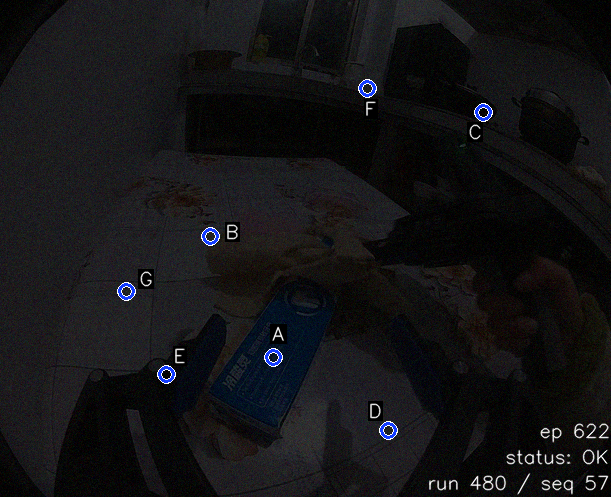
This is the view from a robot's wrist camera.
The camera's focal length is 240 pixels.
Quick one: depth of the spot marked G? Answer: 0.179 m
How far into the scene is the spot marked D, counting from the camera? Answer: 0.129 m
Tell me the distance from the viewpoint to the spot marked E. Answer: 0.067 m
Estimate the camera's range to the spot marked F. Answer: 1.065 m
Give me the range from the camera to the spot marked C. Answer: 0.652 m
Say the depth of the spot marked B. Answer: 0.283 m
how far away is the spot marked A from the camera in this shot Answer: 0.134 m
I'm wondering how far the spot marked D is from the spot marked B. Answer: 0.283 m
